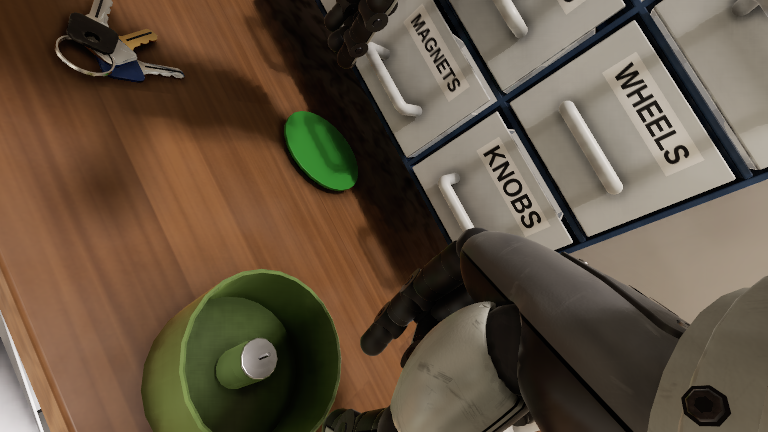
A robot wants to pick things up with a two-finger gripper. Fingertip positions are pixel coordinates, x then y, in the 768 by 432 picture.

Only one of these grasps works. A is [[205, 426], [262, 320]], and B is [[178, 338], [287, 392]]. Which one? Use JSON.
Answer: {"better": "A", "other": "blocked"}

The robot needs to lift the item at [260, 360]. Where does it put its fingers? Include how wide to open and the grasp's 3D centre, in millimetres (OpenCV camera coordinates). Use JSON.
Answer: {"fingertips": [[226, 327], [248, 410]], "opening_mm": 42, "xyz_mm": [-75, 77, 176]}

